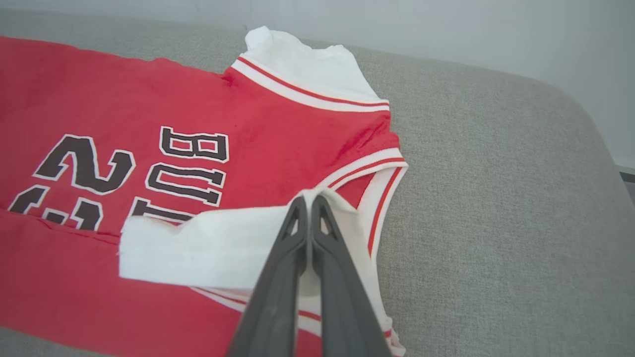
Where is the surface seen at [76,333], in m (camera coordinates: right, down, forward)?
(-0.151, 0.087, 0.140)

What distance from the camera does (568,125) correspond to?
27.0 centimetres

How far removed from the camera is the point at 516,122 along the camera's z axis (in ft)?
0.841

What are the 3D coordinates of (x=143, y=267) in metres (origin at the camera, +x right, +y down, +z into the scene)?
(-0.108, 0.044, 0.144)

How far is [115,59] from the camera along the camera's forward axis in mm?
251

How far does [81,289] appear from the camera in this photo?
148 millimetres

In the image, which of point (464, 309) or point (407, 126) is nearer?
point (464, 309)

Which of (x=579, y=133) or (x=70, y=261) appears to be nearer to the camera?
(x=70, y=261)

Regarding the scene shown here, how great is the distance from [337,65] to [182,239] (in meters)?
0.229

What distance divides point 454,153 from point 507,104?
0.122 meters

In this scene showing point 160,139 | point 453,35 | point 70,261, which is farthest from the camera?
point 453,35

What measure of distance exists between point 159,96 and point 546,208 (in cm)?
37.4

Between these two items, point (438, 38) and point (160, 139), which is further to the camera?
point (438, 38)

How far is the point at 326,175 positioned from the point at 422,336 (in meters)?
0.133

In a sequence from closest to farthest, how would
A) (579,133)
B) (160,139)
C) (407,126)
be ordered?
1. (160,139)
2. (407,126)
3. (579,133)

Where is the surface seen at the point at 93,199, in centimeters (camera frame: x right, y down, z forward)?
(-17.0, 0.3, 17.5)

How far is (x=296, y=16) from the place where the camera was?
0.424 metres

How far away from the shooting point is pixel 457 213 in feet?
0.640

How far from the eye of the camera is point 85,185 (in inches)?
7.05

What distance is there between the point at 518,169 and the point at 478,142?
44 millimetres

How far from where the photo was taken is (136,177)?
0.611 feet

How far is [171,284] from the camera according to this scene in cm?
15.3

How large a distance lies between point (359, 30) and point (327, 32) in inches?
2.36
